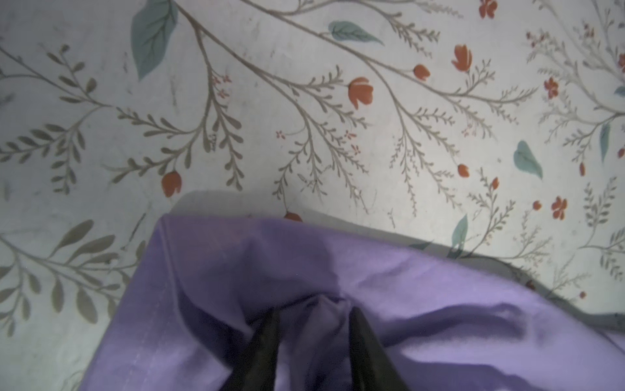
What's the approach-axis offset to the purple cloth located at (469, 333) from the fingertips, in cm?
Close to 1.3 cm.
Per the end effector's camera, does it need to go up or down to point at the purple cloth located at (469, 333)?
Down in the wrist-cam view.
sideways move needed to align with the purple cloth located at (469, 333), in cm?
8.7 cm right, more or less.
